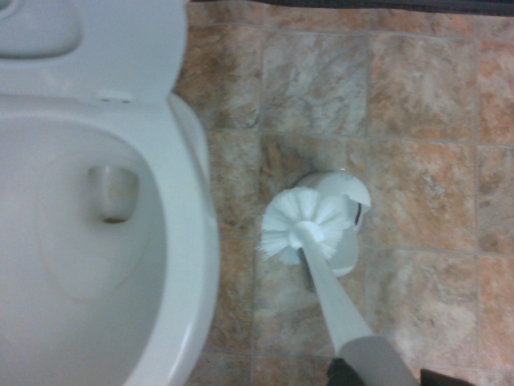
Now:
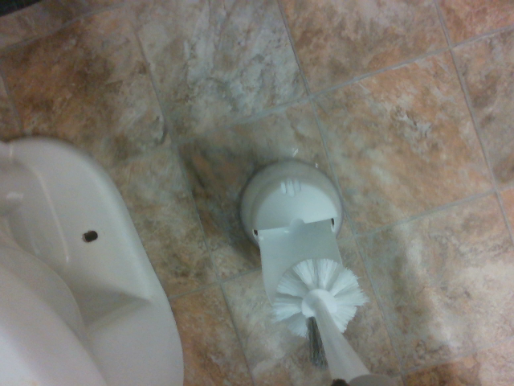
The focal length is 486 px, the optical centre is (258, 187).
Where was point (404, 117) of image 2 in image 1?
[428, 178]
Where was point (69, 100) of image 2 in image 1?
[198, 75]
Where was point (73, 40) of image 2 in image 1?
[217, 36]
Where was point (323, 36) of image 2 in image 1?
[390, 101]
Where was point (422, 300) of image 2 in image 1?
[397, 314]
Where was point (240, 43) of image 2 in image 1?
[331, 84]
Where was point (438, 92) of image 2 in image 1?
[457, 171]
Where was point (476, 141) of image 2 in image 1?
[473, 213]
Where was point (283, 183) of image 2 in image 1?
[340, 172]
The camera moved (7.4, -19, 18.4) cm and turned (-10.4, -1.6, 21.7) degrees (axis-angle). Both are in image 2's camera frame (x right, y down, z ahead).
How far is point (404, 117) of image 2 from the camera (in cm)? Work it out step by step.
Match in image 1: (428, 178)
Lens distortion: small
Without the rotation = (428, 178) rotated by (10.4, 1.6, -21.7) degrees = (416, 22)
Disparity in y = 22 − 117 = -95 px
Pixels from centre = 22 − 187 = -165 px
Depth = (focal length × move down − pixels from centre × move ahead) / disparity = (486 × (-19) − (-165) × 18.4) / (-95) = (-9234 − (-3036)) / (-95) = -6198 / (-95) = 65.2 cm
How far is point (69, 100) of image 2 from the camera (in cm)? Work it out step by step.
Match in image 1: (198, 75)
Lens distortion: small
Without the rotation = (198, 75) rotated by (10.4, 1.6, -21.7) degrees = (152, 10)
Disparity in y = 10 − 100 = -90 px
Pixels from centre = 10 − 187 = -177 px
Depth = (focal length × move down − pixels from centre × move ahead) / disparity = (486 × (-19) − (-177) × 18.4) / (-90) = (-9234 − (-3256.8)) / (-90) = -5977.2 / (-90) = 66.4 cm
